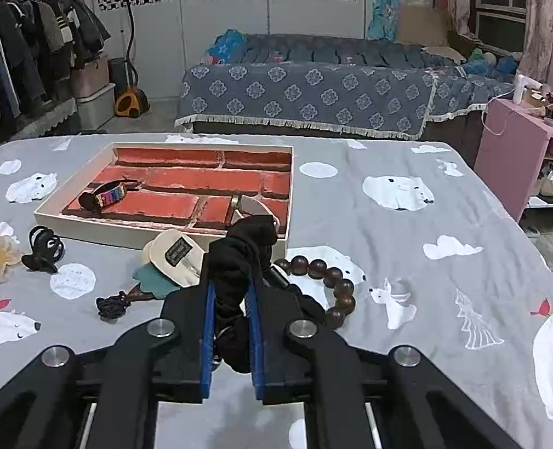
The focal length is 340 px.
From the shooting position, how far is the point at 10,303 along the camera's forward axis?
0.912 ft

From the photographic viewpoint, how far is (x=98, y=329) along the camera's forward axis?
0.275m

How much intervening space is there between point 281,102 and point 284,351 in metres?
1.586

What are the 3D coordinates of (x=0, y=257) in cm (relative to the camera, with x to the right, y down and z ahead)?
(-33.0, 5.3, 31.1)

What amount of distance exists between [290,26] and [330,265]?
336.6cm

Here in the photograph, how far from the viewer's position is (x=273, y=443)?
20.6cm

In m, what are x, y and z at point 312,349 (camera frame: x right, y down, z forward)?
(0.009, 0.028, 0.072)

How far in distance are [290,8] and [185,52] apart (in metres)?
1.206

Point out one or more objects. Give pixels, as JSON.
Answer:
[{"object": "black scrunchie", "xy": [240, 265]}, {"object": "dark wooden bead bracelet", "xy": [328, 276]}, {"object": "black knotted cord", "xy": [114, 306]}, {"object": "striped bracelet", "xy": [111, 196]}]

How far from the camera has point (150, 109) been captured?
3097 millimetres

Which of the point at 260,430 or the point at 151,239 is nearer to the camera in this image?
the point at 260,430

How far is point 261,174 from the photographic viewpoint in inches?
20.62

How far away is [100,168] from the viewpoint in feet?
1.712

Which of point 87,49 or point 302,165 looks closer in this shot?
point 302,165

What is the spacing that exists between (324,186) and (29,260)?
41.1cm

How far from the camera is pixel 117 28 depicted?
9.536ft

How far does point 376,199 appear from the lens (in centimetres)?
46.5

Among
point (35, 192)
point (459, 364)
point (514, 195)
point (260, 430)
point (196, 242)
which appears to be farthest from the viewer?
point (514, 195)
